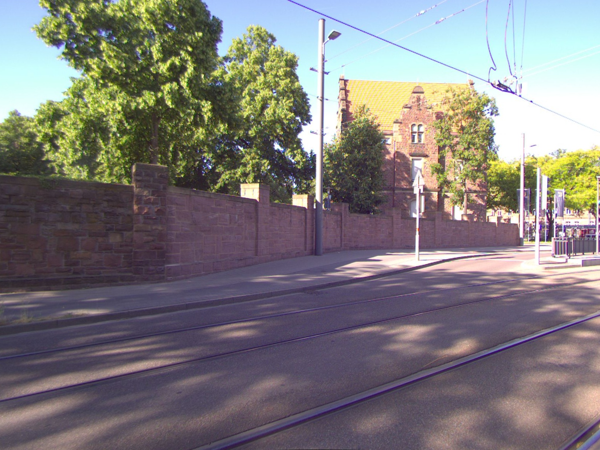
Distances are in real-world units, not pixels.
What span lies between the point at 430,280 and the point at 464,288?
1.23 metres

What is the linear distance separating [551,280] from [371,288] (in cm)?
596

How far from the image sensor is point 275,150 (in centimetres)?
3438

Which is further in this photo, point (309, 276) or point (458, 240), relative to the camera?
point (458, 240)

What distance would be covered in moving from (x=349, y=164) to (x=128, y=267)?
759 inches

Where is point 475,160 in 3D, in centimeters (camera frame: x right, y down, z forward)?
(1732, -615, 3556)

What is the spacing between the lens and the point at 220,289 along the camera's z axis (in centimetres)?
819

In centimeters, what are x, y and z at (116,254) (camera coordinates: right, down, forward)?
(-425, 65, 883)

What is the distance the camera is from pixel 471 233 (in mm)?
30218

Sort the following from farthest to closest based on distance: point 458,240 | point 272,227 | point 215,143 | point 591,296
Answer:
point 215,143 > point 458,240 > point 272,227 > point 591,296

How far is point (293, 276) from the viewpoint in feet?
32.8

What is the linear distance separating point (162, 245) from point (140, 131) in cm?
1090

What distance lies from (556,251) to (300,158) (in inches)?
810

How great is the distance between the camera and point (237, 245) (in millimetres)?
12131

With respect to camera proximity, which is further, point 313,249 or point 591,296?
point 313,249

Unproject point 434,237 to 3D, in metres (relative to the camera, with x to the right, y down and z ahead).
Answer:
(9.94, 0.86, 26.80)

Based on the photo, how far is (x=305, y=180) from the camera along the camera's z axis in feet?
113

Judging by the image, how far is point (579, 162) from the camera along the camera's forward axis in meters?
47.5

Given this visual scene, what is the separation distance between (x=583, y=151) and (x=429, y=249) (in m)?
38.7

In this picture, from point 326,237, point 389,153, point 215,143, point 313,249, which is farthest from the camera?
point 389,153

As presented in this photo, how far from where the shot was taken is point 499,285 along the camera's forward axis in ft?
31.8

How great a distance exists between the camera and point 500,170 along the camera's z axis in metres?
60.6

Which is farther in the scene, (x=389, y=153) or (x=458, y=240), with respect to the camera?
(x=389, y=153)
